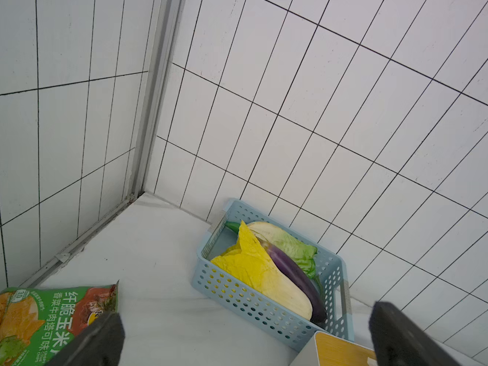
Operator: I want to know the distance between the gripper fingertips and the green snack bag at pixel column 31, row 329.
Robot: ~33.7 cm.
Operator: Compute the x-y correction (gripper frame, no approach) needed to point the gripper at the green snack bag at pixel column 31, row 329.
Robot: Left 24.2 cm, then down 19.7 cm.
